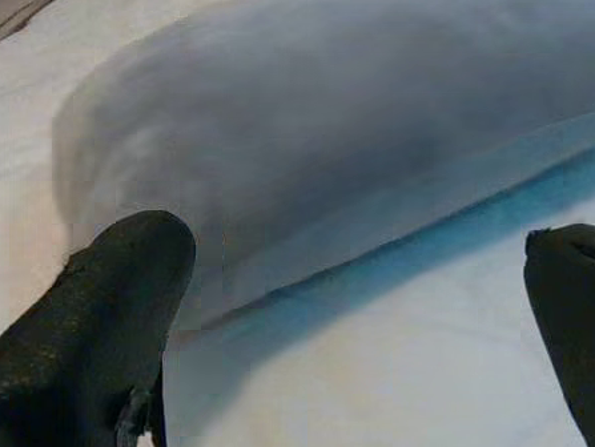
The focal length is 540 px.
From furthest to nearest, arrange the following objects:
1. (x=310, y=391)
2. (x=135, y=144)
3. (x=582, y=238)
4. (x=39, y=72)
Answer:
1. (x=39, y=72)
2. (x=310, y=391)
3. (x=135, y=144)
4. (x=582, y=238)

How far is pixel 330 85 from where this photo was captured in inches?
10.80

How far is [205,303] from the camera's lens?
27.2 cm

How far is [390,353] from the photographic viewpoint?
32.5 centimetres

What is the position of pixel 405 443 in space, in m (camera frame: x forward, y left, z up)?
(0.292, -0.058, -0.117)

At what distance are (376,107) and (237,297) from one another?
4.80 inches

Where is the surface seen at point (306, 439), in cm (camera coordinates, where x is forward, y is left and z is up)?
(30.0, -0.5, -11.8)

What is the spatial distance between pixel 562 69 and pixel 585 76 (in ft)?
0.056

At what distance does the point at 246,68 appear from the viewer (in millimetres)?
275

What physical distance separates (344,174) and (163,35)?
136mm

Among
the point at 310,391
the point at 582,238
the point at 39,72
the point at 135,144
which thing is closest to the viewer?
the point at 582,238

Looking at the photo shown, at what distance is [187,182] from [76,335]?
0.639ft

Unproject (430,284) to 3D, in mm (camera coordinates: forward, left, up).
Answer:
(353, -87, -40)

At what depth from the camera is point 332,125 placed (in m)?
0.271

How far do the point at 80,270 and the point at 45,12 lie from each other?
899 mm

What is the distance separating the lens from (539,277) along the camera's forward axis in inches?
3.76

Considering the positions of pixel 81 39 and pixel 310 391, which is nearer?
pixel 310 391

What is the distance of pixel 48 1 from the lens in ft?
2.870

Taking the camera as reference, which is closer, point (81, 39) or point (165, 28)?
point (165, 28)

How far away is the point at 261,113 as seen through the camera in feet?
0.873

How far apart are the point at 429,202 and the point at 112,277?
0.870 feet

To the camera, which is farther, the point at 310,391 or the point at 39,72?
the point at 39,72

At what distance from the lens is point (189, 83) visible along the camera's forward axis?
27.3 cm
